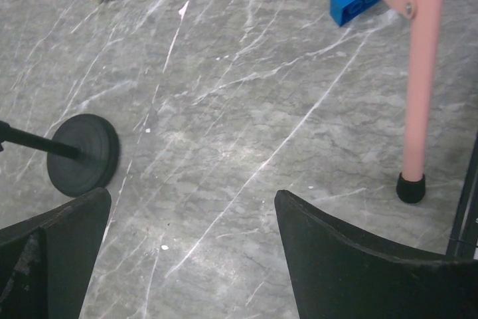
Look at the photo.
left/right shift for the pink stand leg at (425, 24) (centimeters): right: 12.7
fingertips to the pink stand leg at (425, 24) along approach axis (centimeters): 7.3
